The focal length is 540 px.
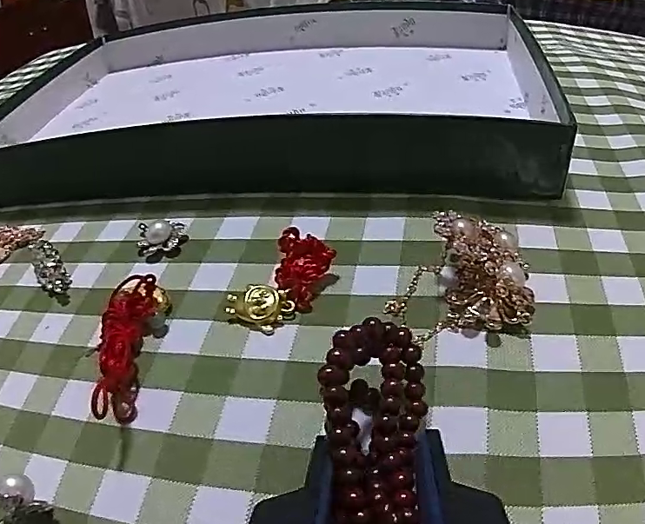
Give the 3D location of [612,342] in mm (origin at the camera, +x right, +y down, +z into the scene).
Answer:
(89, 24, 146)

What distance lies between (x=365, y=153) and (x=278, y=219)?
0.141 ft

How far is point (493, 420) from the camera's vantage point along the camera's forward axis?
13.2 centimetres

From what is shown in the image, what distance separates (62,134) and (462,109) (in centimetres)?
25.5

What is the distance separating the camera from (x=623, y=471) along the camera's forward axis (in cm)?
11.3

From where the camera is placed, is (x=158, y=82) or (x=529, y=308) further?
(x=158, y=82)

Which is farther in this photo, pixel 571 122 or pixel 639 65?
pixel 639 65

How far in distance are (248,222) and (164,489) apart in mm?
115

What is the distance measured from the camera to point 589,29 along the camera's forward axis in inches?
18.71

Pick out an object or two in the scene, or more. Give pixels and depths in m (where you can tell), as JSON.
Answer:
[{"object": "pearl ring", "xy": [16, 520]}, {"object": "open green box", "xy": [267, 165], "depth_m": 0.219}]

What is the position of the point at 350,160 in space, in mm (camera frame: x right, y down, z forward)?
(11, -41, 211)

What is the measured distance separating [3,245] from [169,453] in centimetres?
15.7

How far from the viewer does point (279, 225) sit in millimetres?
209

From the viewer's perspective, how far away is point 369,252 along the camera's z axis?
7.51 inches

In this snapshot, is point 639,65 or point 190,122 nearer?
point 190,122

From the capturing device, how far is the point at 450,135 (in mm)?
194

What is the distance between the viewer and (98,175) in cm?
23.6

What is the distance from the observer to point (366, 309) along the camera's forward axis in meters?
0.168
